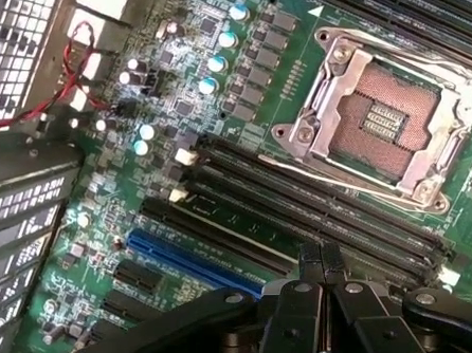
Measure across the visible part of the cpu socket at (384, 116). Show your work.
True size ≈ 8.3 cm
Opposite edges: (313, 84), (459, 150)
Apparent size = √((459 - 313)² + (150 - 84)²) = 160 px
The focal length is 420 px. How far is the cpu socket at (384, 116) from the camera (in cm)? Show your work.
Distance from the camera = focal length · true size / apparent size = 420 · 8.3 / 160 = 21.8 cm
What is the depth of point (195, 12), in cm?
22.1
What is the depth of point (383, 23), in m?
0.210
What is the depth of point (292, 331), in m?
0.086
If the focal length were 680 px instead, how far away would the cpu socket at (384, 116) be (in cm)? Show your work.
Distance from the camera = focal length · true size / apparent size = 680 · 8.3 / 160 = 35.3 cm
